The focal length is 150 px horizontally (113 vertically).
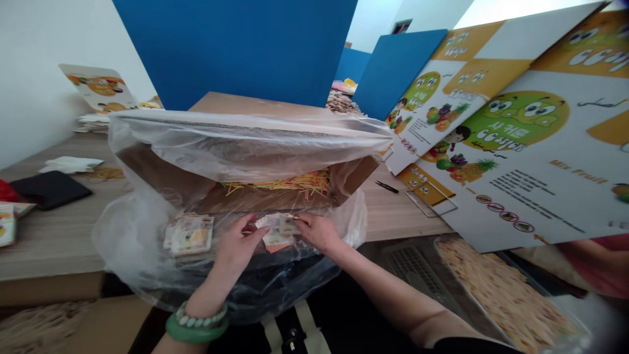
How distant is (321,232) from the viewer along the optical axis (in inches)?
11.97

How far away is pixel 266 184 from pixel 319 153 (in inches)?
13.58

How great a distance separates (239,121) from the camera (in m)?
0.216

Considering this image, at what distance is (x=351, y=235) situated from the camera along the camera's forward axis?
385 mm

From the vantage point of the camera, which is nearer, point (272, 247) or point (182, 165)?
point (182, 165)

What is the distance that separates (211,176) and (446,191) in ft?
2.312

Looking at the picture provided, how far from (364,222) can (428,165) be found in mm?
425

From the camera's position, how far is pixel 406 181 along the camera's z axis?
688 millimetres

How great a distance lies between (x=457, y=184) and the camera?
1.693 feet

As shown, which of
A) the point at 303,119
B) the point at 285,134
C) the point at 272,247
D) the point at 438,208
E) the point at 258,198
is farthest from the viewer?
the point at 438,208

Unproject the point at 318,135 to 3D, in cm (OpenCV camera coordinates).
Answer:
(1.3, -8.6, 23.7)

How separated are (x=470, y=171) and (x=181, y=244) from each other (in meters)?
0.826

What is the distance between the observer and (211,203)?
1.346 ft

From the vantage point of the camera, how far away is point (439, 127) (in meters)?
0.531

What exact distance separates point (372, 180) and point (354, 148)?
0.493m

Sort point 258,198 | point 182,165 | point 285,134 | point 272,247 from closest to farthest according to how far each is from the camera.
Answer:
1. point 182,165
2. point 285,134
3. point 272,247
4. point 258,198

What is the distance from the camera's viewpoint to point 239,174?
19.9 cm

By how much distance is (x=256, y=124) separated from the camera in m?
0.218

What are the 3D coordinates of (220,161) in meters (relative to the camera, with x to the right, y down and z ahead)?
(-0.103, -0.024, 0.176)

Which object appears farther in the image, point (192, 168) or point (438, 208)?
point (438, 208)

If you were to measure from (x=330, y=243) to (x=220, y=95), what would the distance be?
58.9cm

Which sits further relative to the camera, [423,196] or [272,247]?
[423,196]

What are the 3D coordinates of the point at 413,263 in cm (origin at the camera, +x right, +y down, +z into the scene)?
(57.0, 63.4, 84.2)
